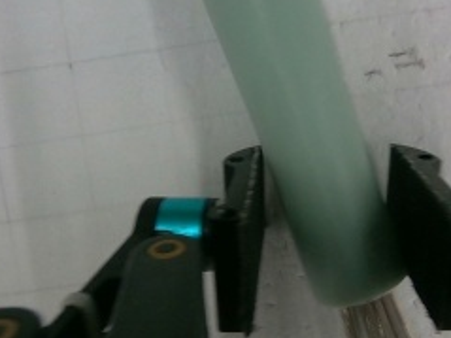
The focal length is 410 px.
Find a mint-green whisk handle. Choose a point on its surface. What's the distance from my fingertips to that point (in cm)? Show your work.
Where the fingertips would meet: pixel (317, 187), depth ≈ 11.2 cm
Mint-green whisk handle: pixel (300, 108), depth ≈ 8.6 cm
Ahead = object depth − fingertip depth = 8.6 − 11.2 = -2.6 cm
Right of the fingertips ≈ -0.6 cm
Down from the fingertips ≈ -1.8 cm
Total distance = √(ahead² + right² + down²) = √((-2.6)² + (-0.6)² + (-1.8)²) = 3.2 cm
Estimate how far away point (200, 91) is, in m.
0.11
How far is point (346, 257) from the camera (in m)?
0.08
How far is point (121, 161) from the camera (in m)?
0.11
